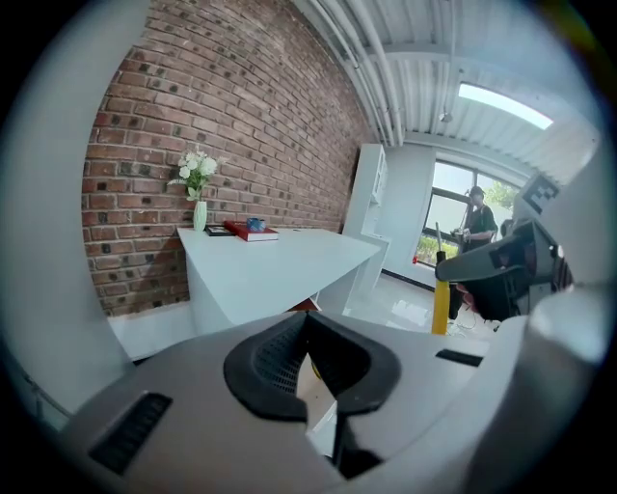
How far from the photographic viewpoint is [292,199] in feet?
3.362

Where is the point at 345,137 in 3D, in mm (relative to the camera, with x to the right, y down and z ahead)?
(413, -1159, 1335)

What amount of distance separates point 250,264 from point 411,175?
10.425 ft

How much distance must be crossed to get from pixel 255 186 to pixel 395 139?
9.059 feet

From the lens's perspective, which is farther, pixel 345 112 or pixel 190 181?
pixel 345 112

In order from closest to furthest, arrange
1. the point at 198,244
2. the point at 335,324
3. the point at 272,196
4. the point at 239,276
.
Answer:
the point at 335,324, the point at 239,276, the point at 198,244, the point at 272,196

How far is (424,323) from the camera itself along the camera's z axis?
1.300 meters

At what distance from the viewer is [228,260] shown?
0.368 m

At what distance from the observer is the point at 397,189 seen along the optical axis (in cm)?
244.3

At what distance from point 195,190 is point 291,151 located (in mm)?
657

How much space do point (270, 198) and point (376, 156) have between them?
4.826 ft

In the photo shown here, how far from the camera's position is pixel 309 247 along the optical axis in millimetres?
677

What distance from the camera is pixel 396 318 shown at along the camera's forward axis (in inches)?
53.58

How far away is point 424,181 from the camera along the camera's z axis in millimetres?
2171

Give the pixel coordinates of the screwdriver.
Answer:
[441,306]

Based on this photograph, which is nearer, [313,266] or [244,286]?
[244,286]

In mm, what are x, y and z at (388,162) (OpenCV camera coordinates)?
(1616, -1630, 2437)

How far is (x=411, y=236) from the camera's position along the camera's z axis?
2439 mm
